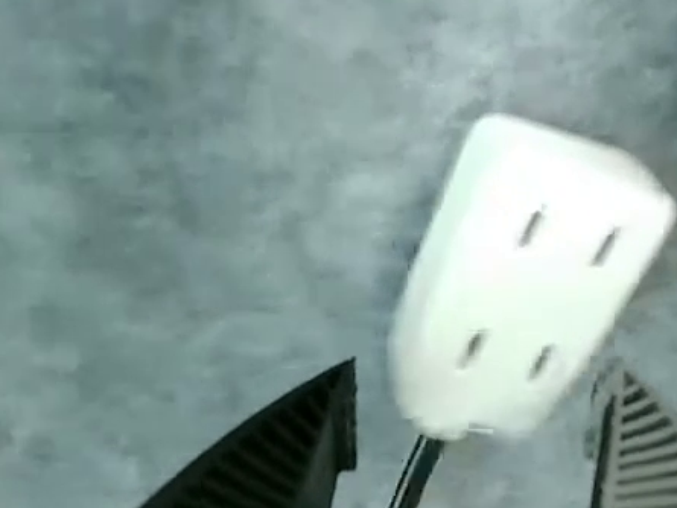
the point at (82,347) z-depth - 12.9 cm
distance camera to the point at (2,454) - 14.4 cm
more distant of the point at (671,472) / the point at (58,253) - the point at (58,253)
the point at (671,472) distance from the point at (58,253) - 10.1 cm
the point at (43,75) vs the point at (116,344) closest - the point at (43,75)
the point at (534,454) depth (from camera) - 14.8 cm
